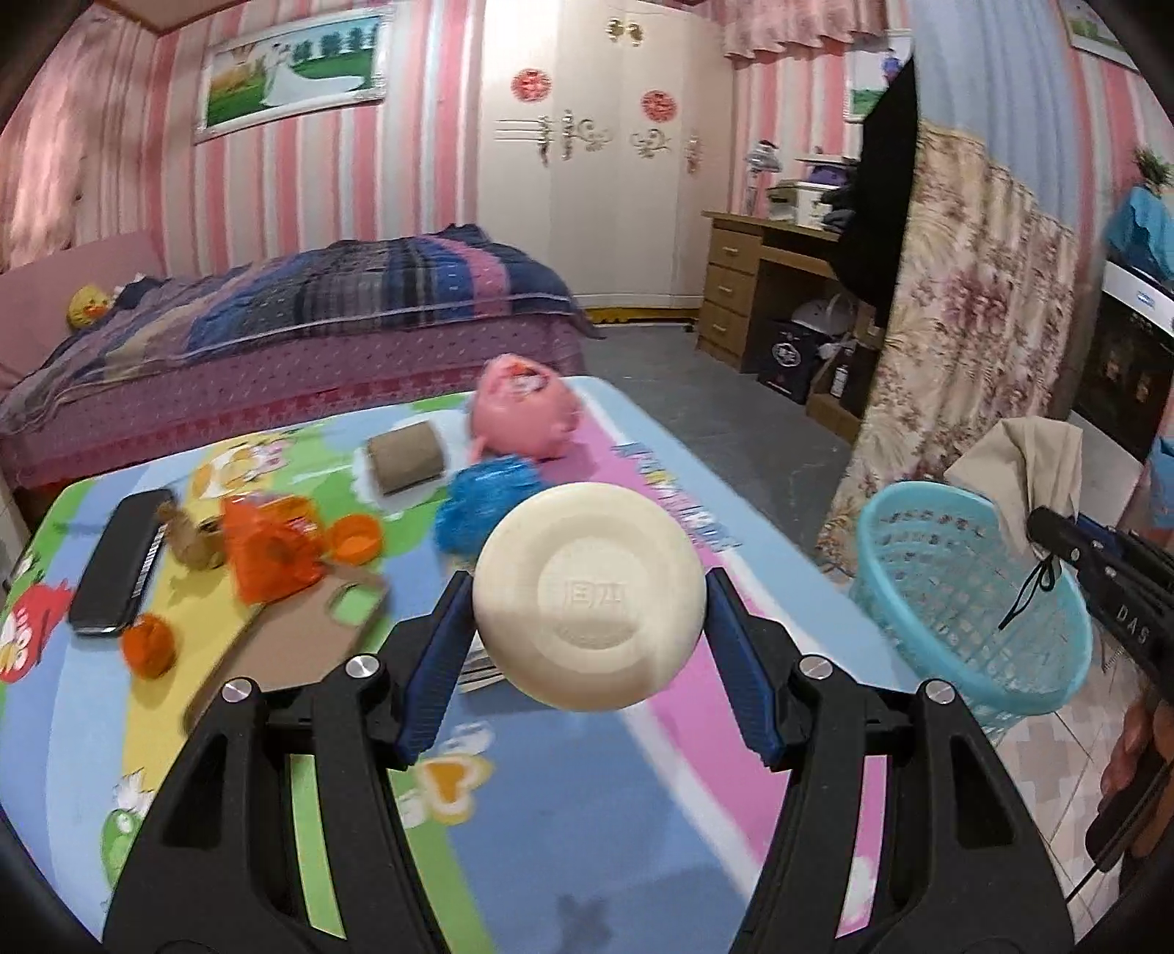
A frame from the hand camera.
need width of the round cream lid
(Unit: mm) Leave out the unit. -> 57
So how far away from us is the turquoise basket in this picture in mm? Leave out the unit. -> 356
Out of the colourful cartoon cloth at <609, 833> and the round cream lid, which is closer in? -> round cream lid
